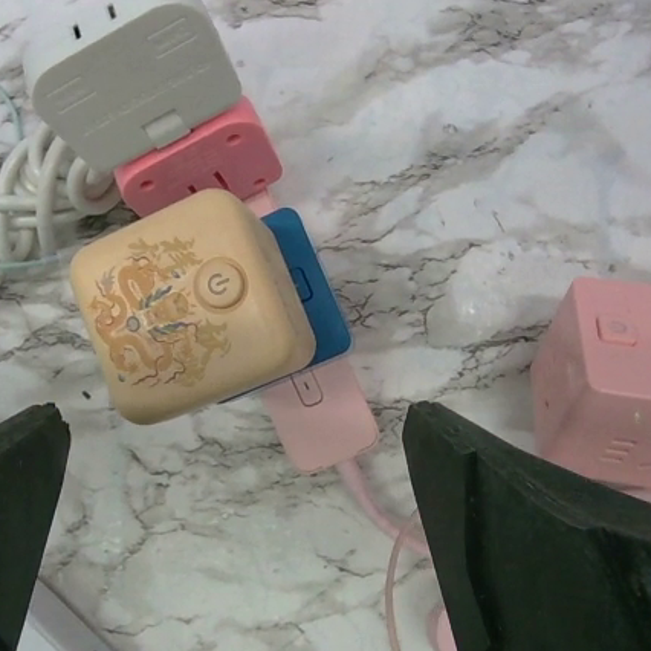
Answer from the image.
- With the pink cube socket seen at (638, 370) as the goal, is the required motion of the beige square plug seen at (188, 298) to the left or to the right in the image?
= right
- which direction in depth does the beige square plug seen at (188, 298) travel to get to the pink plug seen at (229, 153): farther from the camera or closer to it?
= farther
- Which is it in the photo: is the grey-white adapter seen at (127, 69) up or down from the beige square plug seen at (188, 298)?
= up
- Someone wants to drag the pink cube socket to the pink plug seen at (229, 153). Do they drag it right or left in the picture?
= left
